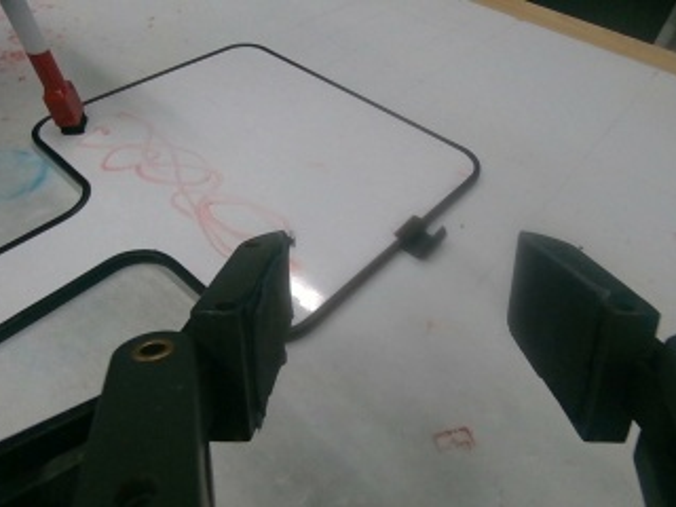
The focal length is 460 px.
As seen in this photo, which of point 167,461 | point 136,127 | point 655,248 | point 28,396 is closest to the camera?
point 167,461

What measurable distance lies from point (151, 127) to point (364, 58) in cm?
15.9

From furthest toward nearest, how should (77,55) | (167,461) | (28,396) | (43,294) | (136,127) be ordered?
(77,55), (136,127), (43,294), (28,396), (167,461)

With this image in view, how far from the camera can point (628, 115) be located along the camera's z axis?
0.29 metres

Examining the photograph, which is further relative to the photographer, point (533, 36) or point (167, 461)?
point (533, 36)

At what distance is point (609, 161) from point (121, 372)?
283 millimetres

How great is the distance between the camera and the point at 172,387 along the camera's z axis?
6.2cm

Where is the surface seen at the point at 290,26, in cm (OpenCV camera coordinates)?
(-3.7, -17.9, 36.3)

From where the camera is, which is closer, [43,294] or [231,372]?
[231,372]

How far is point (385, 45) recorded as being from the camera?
13.67 inches

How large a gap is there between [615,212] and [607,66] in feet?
0.57

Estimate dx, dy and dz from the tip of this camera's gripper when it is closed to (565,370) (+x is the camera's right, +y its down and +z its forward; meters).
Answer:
(0.027, 0.016, -0.028)

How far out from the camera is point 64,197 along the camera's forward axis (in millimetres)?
230

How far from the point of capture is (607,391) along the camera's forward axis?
0.07 metres

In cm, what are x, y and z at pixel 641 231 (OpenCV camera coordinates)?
(15.5, -1.1, 22.4)

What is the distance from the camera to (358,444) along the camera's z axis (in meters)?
0.15

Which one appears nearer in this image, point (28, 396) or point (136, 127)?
point (28, 396)

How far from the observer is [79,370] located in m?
0.17

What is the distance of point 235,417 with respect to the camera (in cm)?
7.6

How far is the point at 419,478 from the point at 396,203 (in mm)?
127

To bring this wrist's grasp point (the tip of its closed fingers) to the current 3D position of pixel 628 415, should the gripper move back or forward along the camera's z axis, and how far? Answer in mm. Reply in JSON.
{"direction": "back", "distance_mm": 37}

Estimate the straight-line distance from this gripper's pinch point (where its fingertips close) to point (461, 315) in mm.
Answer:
88

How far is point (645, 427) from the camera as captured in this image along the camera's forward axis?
69mm

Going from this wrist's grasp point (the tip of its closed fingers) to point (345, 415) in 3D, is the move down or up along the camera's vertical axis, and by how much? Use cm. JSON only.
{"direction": "down", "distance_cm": 5.0}

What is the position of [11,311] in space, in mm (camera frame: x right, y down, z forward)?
(-124, 22, 182)

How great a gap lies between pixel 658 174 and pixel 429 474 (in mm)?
223

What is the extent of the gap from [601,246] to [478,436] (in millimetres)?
121
